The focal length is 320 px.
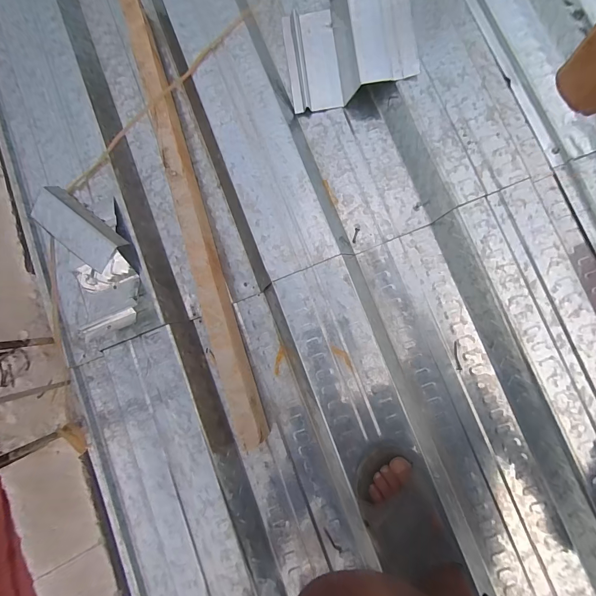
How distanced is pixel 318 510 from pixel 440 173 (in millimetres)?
617

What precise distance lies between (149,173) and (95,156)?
0.307 feet

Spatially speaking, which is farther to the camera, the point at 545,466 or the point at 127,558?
the point at 127,558

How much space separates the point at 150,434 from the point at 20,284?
1.420ft

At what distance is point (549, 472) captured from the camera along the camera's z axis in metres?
0.516

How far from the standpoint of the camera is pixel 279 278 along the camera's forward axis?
53.7 cm

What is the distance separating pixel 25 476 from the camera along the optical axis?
66.8cm

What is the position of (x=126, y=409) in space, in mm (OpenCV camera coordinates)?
(-299, 194, 554)

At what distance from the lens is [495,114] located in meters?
0.528

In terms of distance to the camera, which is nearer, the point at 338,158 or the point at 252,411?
the point at 252,411

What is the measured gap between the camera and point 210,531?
20.47 inches

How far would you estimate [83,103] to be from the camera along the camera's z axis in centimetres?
59.9

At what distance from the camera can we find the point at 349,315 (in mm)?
527

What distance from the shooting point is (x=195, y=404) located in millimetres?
536

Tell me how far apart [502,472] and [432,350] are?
0.751 ft

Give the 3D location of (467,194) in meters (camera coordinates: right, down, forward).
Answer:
(0.275, -0.168, 0.516)

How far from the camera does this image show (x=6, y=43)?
0.649m

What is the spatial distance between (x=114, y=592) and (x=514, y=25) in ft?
4.345

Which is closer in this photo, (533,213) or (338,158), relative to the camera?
(533,213)

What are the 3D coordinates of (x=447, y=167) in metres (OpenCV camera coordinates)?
(0.247, -0.215, 0.524)

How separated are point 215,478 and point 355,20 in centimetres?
83.3
